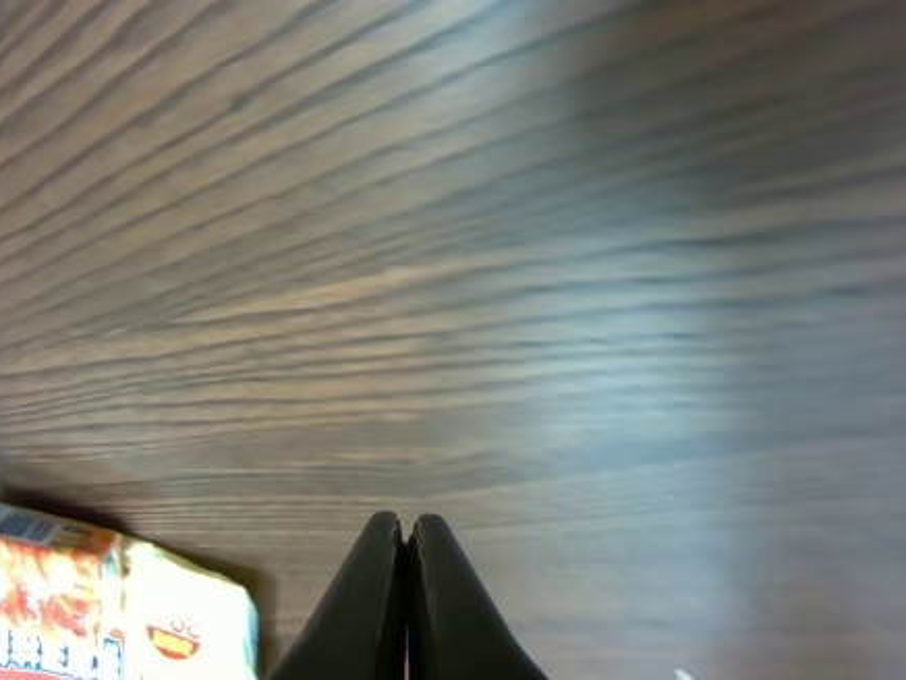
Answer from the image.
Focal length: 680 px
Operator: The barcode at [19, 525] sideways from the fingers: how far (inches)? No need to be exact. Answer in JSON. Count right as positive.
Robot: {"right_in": -7}
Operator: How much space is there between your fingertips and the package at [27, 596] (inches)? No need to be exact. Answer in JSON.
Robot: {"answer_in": 12}
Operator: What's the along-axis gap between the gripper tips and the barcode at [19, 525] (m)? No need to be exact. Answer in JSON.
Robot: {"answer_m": 0.17}
